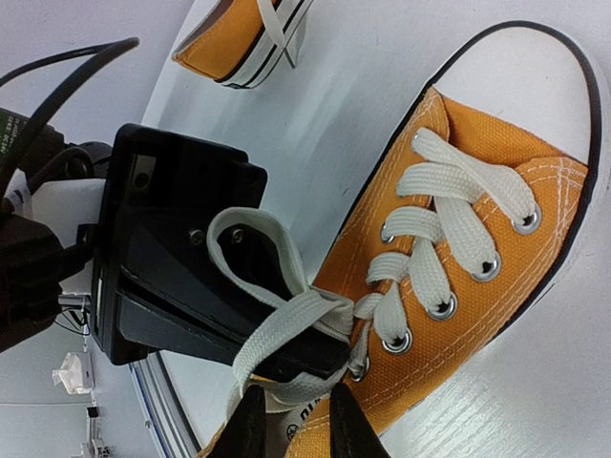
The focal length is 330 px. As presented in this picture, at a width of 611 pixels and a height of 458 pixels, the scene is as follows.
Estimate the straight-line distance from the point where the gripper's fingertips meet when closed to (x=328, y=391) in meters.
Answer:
0.007

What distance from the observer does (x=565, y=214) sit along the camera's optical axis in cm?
7.1

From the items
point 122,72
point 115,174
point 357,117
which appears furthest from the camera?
point 122,72

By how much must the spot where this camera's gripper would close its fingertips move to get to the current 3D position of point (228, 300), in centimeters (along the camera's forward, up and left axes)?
(0.1, 3.0, 2.3)

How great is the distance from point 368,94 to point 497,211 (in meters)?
0.122

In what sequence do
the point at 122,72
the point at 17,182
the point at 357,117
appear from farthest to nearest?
the point at 122,72 > the point at 357,117 > the point at 17,182

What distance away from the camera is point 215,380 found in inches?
10.17

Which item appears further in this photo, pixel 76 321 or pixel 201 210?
pixel 76 321

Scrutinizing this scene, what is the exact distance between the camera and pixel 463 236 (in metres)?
0.080

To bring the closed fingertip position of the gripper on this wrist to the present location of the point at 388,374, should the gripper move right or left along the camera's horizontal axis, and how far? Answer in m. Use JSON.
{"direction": "right", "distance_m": 0.025}

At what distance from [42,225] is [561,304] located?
0.590 feet

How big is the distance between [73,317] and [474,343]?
0.879 m

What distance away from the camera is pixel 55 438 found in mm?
1163

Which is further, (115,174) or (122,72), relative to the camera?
(122,72)

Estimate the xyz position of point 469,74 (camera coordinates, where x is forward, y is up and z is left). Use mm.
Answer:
(92, 52, -57)

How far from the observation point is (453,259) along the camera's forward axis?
0.270 ft

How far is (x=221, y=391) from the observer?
0.817ft

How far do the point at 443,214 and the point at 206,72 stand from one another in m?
0.226

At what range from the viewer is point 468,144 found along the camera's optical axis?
0.089 meters

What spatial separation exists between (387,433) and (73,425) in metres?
1.936

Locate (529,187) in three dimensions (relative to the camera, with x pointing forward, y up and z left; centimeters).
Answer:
(7.2, 1.1, -6.2)

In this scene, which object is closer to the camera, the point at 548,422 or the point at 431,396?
the point at 548,422

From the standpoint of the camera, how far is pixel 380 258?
10.6 centimetres

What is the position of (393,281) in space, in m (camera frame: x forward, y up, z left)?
(0.096, -0.016, -0.029)

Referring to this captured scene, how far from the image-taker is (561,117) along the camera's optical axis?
0.068 meters

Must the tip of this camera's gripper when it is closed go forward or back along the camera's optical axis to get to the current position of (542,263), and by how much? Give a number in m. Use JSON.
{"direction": "back", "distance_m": 0.019}

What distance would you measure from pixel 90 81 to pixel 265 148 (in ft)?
1.514
